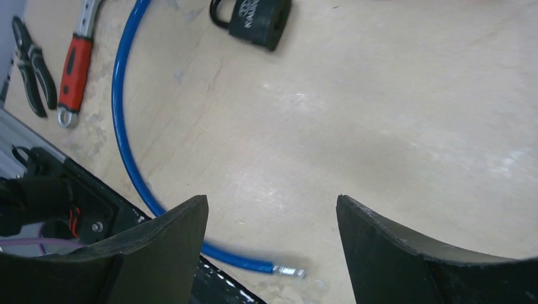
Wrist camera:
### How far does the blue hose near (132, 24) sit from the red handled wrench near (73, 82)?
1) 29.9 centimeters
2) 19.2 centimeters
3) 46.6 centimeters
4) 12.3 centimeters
4) 12.3 centimeters

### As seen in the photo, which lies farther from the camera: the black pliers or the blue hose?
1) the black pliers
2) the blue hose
1) the black pliers

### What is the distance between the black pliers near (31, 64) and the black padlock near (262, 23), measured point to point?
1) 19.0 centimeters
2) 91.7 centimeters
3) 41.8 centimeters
3) 41.8 centimeters

